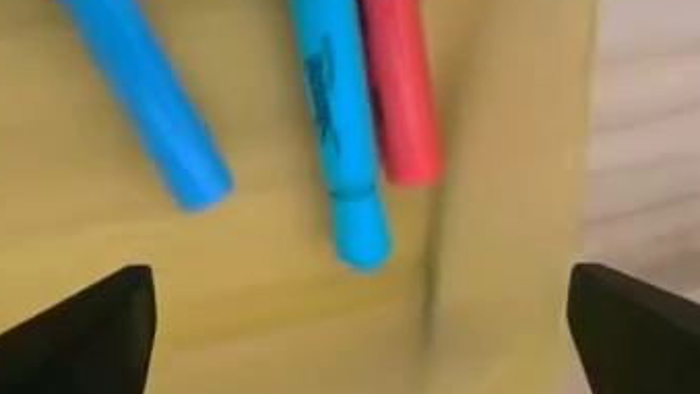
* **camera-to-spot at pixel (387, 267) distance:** 23.0 centimeters
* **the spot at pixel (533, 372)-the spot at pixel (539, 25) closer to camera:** the spot at pixel (539, 25)
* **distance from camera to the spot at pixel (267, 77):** 18.9 centimeters
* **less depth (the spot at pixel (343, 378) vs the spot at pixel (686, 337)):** the spot at pixel (686, 337)
